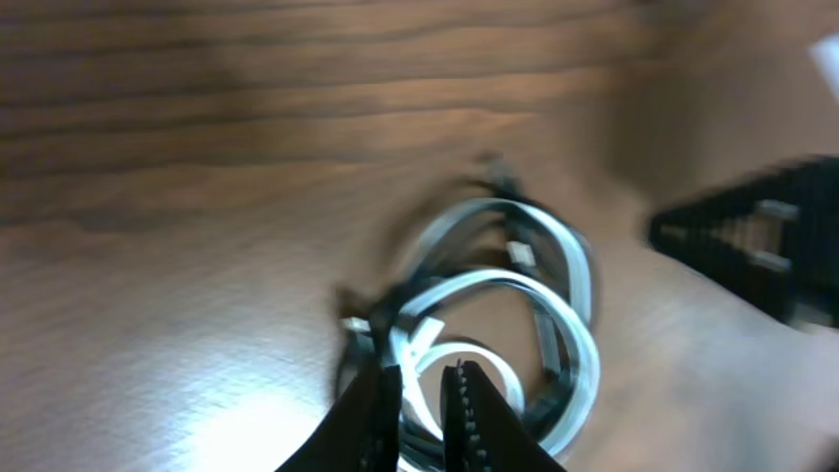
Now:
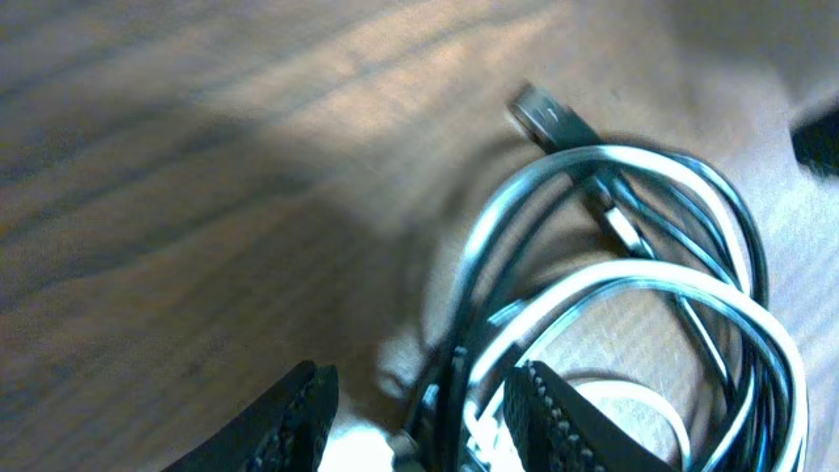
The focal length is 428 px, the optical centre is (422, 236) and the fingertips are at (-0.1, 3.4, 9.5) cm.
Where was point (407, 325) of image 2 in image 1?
[376, 267]
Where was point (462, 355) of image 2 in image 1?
[402, 294]
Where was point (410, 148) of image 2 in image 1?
[413, 164]
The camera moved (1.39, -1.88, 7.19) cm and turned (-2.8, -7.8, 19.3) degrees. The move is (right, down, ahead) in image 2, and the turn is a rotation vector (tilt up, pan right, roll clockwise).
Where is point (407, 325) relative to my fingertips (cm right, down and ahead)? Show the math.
Same point in image 1: (376, 267)
Lens distortion: small
Corrected for the turn = (376, 267) rotated by (2.8, 7.8, -19.3) degrees = (443, 250)
Shift in y = 250 - 325 = -75 px
Pixels from centre = 250 - 236 = 14 px
Depth = (focal length * move down - pixels from centre * move ahead) / shift = (428 * (-1.88) - 14 * 7.19) / (-75) = (-804.64 - 100.66) / (-75) = -905.3 / (-75) = 12.1 cm
Right of the camera = (x - centre x) * depth / focal length = (407 - 422) * 12.1 / 428 = -0.4 cm
Down from the camera = (y - centre y) * depth / focal length = (325 - 236) * 12.1 / 428 = 2.5 cm
Offset = (right, down, depth) - fingertips = (-0.4, 2.5, 12.1) - (-0.1, 3.4, 9.5) = (-0.3, -0.9, 2.6) cm
Between the fingers? no
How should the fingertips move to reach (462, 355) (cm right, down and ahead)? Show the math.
Same point in image 1: (402, 294)
Lens distortion: small
Corrected for the turn = (402, 294) rotated by (2.8, 7.8, -19.3) degrees = (476, 267)
Shift in y = 267 - 355 = -88 px
Pixels from centre = 267 - 236 = 31 px
Depth = (focal length * move down - pixels from centre * move ahead) / shift = (428 * (-1.88) - 31 * 7.19) / (-88) = (-804.64 - 222.89) / (-88) = -1027.53 / (-88) = 11.7 cm
Right of the camera = (x - centre x) * depth / focal length = (462 - 422) * 11.7 / 428 = 1.1 cm
Down from the camera = (y - centre y) * depth / focal length = (355 - 236) * 11.7 / 428 = 3.3 cm
Offset = (right, down, depth) - fingertips = (1.1, 3.3, 11.7) - (-0.1, 3.4, 9.5) = (1.2, -0.1, 2.2) cm
Between the fingers? no
